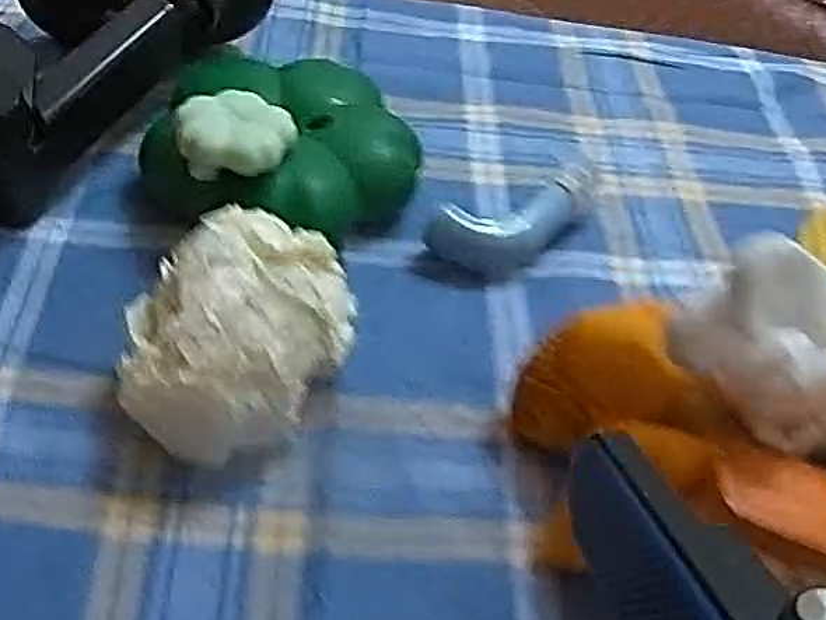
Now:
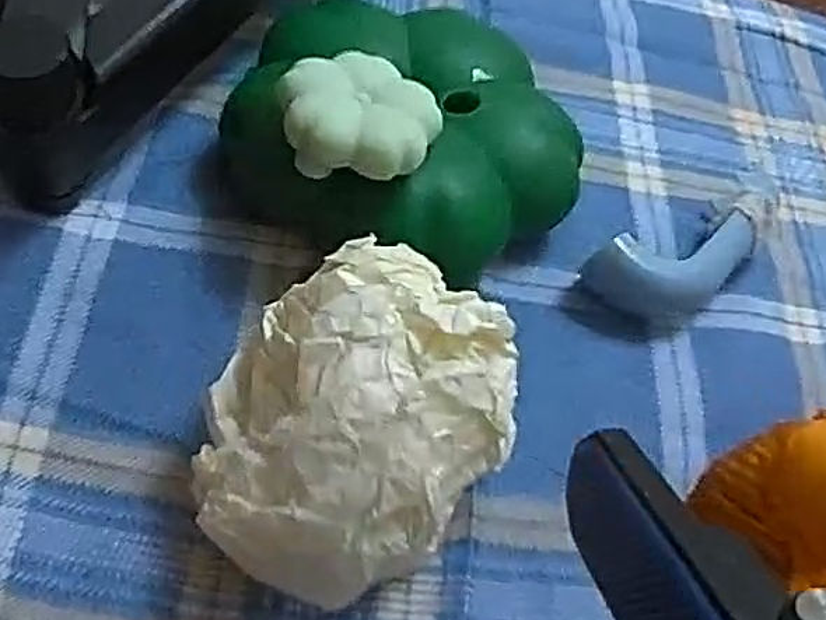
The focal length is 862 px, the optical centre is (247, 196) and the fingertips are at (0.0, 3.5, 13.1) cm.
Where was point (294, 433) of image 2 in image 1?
[178, 327]
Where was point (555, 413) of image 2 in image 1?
[405, 342]
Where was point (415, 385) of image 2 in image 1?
[258, 288]
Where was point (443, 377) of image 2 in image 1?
[278, 281]
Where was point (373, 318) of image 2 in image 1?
[228, 247]
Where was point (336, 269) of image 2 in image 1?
[206, 223]
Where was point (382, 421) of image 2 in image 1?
[235, 312]
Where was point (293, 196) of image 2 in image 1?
[194, 201]
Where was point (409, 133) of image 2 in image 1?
[267, 140]
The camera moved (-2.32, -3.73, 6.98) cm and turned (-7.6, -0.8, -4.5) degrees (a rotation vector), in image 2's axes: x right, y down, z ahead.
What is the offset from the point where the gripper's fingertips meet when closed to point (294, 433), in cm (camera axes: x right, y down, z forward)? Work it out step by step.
Match in image 1: (178, 327)
Lens distortion: small
Without the rotation = (178, 327) rotated by (7.6, 0.8, 4.5) degrees = (185, 206)
Disparity in y = 206 - 433 = -227 px
Pixels from centre = 206 - 196 = 10 px
Depth = (focal length * move down - pixels from centre * move ahead) / disparity = (862 * (-3.73) - 10 * 6.98) / (-227) = (-3215.26 - 69.8) / (-227) = -3285.06 / (-227) = 14.5 cm
Right of the camera = (x - centre x) * depth / focal length = (294 - 247) * 14.5 / 862 = 0.8 cm
Down from the camera = (y - centre y) * depth / focal length = (433 - 196) * 14.5 / 862 = 4.0 cm
Offset = (right, down, depth) - fingertips = (0.8, 4.0, 14.5) - (0.0, 3.5, 13.1) = (0.8, 0.5, 1.4) cm
Between the fingers? maybe
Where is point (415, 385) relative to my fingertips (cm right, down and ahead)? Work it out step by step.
Match in image 1: (258, 288)
Lens distortion: small
Without the rotation = (258, 288) rotated by (7.6, 0.8, 4.5) degrees = (267, 174)
Disparity in y = 174 - 385 = -211 px
Pixels from centre = 174 - 196 = -22 px
Depth = (focal length * move down - pixels from centre * move ahead) / disparity = (862 * (-3.73) - (-22) * 6.98) / (-211) = (-3215.26 - (-153.56)) / (-211) = -3061.7 / (-211) = 14.5 cm
Right of the camera = (x - centre x) * depth / focal length = (415 - 247) * 14.5 / 862 = 2.8 cm
Down from the camera = (y - centre y) * depth / focal length = (385 - 196) * 14.5 / 862 = 3.2 cm
Offset = (right, down, depth) - fingertips = (2.8, 3.2, 14.5) - (0.0, 3.5, 13.1) = (2.8, -0.3, 1.4) cm
Between the fingers? maybe
